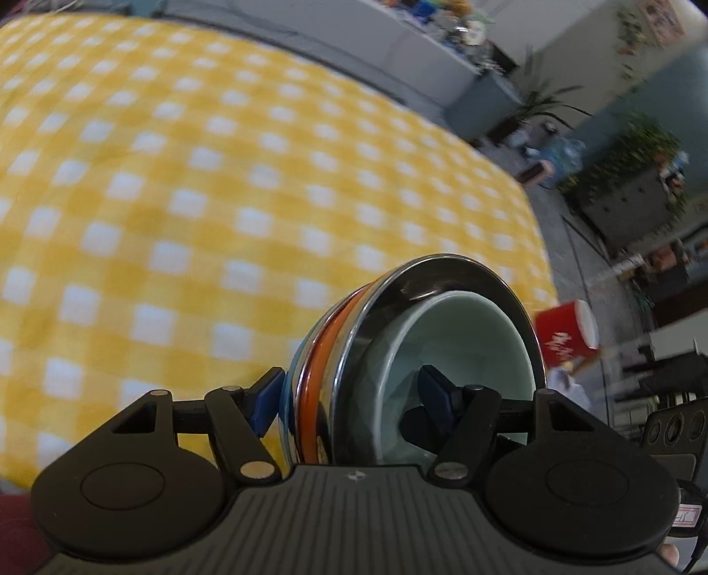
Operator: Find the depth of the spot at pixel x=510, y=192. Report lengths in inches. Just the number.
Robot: 24.8
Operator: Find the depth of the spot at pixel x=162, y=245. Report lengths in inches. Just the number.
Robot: 9.0
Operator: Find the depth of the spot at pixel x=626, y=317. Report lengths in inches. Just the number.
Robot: 104.9
